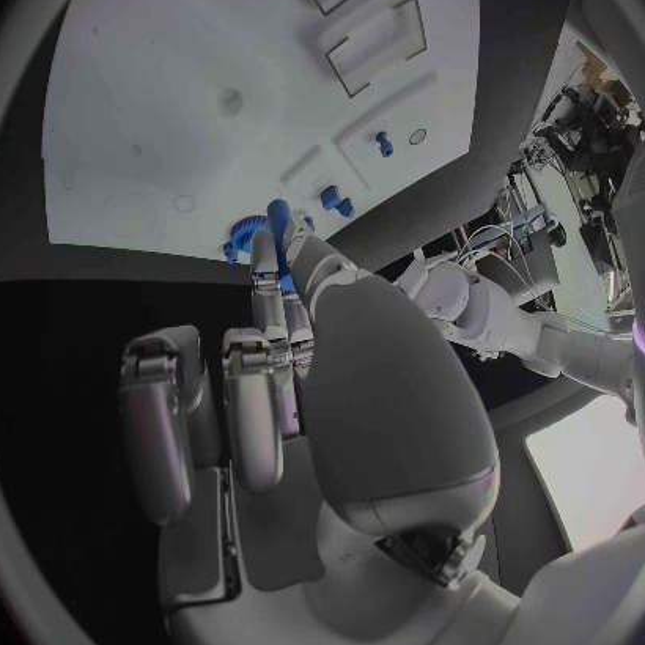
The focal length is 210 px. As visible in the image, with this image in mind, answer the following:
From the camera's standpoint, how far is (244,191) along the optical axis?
20.7 centimetres

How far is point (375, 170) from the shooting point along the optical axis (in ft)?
0.80

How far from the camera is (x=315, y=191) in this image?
0.25 metres

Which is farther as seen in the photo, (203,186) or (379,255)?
(379,255)

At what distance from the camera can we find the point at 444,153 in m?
0.24

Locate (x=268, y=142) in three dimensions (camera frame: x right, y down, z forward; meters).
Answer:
(-0.051, -0.129, 0.161)

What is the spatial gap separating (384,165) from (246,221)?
0.19 meters

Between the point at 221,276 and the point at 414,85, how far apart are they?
0.37m

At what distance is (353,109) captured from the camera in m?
0.15

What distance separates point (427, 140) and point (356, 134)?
10.6 centimetres

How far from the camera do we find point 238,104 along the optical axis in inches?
4.65

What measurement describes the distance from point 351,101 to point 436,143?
0.490 ft

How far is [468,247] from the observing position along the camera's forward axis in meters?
1.19

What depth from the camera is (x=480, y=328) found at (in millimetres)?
305

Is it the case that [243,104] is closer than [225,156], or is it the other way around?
[243,104]

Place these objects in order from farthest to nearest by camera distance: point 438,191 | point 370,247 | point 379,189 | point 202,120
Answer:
point 370,247 > point 438,191 > point 379,189 > point 202,120

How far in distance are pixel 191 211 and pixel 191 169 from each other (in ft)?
0.18

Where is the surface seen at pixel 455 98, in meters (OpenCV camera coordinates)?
(0.143, -0.196, 0.149)

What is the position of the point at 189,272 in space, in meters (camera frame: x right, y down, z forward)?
(-0.217, -0.062, 0.305)

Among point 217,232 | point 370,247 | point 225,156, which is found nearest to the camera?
point 225,156

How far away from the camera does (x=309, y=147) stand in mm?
182

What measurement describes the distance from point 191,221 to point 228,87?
0.461ft

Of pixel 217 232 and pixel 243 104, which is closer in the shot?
pixel 243 104
